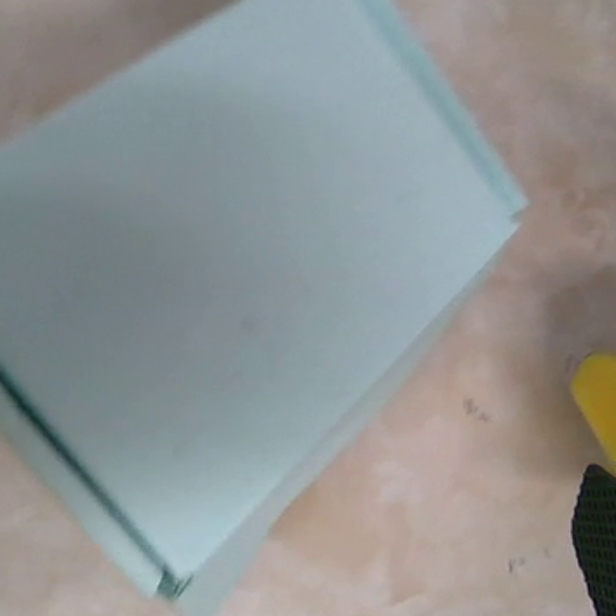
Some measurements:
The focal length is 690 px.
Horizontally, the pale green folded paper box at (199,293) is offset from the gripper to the left.
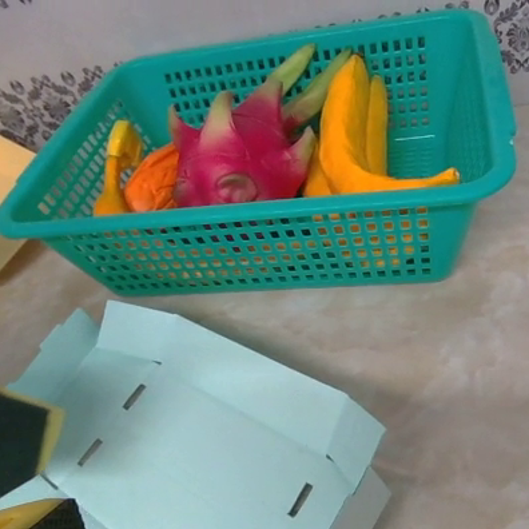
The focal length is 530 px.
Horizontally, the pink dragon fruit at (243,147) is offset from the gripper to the left.
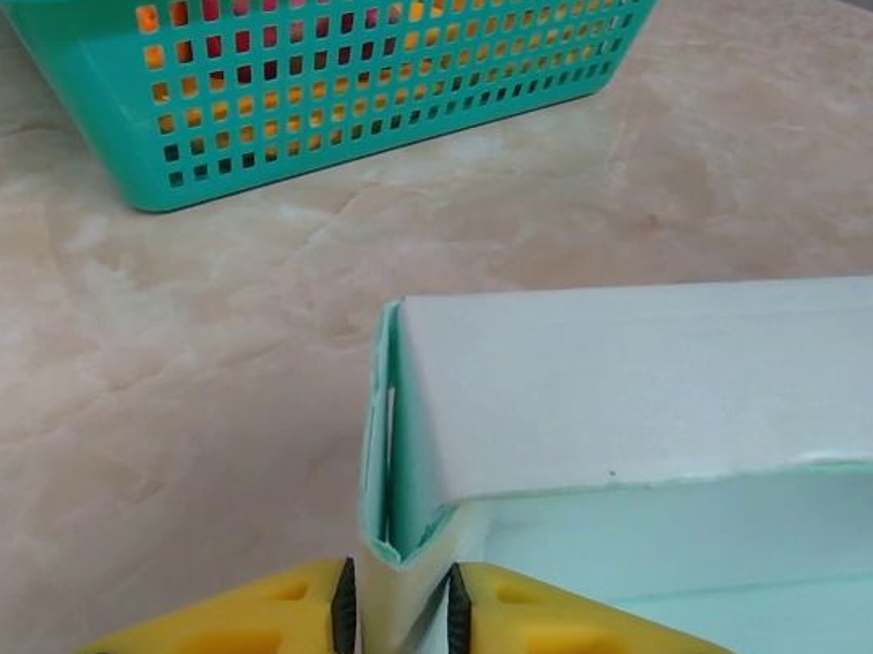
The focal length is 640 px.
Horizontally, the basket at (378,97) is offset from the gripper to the left.
